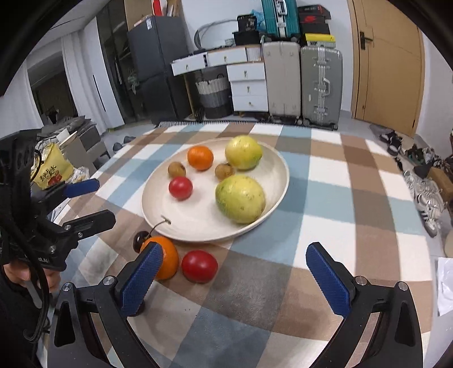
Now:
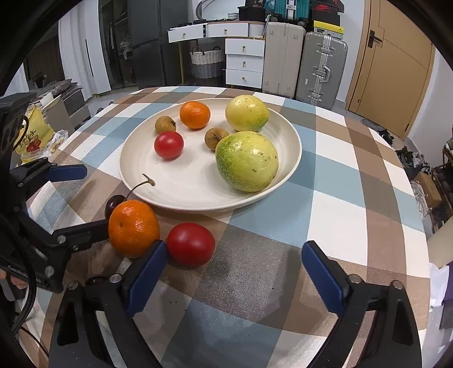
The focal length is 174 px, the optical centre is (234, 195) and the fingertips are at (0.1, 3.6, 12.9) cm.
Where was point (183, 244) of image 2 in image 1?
[193, 266]
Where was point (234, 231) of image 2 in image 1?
[233, 255]
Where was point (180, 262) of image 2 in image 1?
[191, 280]
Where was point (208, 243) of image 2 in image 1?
[212, 264]
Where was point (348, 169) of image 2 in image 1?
[339, 188]
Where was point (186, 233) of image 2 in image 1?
[195, 258]
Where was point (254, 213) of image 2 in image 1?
[250, 239]
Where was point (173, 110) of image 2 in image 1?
[182, 153]
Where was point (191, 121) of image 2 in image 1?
[197, 164]
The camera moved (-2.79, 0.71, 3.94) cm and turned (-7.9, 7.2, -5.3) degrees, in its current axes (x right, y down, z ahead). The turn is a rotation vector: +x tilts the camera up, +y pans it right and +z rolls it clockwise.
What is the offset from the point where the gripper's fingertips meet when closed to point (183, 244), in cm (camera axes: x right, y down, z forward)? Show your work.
In image 1: (193, 266)
Lens distortion: too large to triangulate
Estimated depth: about 11.0 cm
Right of the camera: about -3.4 cm
Down from the camera: about 3.2 cm
Offset = (right, down, depth) - fingertips = (-3.4, 3.2, 11.0) - (0.1, 3.6, 12.9) = (-3.5, -0.4, -1.9) cm
Between the fingers? maybe
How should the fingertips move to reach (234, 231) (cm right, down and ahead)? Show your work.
In image 1: (233, 255)
Lens distortion: small
Without the rotation = (233, 255) rotated by (7.9, -7.2, 5.3) degrees = (207, 228)
Disparity in x = 207 - 234 = -27 px
Pixels from centre = 207 - 234 = -27 px
Depth = (focal length * move right - pixels from centre * move ahead) / disparity = (174 * (-2.79) - (-27) * 3.94) / (-27) = (-485.46 - (-106.38)) / (-27) = -379.08 / (-27) = 14.0 cm
Right of the camera = (x - centre x) * depth / focal length = (234 - 234) * 14.0 / 174 = 0.0 cm
Down from the camera = (y - centre y) * depth / focal length = (231 - 195) * 14.0 / 174 = 2.9 cm
Offset = (right, down, depth) - fingertips = (0.0, 2.9, 14.0) - (0.1, 3.6, 12.9) = (-0.1, -0.7, 1.1) cm
Between the fingers? maybe
